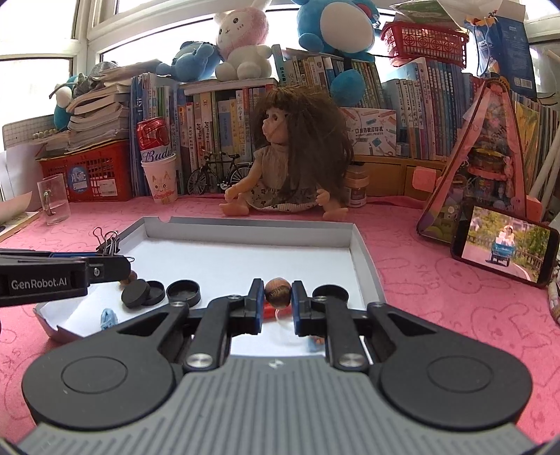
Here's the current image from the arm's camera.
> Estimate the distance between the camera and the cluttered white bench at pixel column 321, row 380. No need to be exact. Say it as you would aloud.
not visible
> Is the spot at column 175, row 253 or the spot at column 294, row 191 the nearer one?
the spot at column 175, row 253
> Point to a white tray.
column 360, row 252
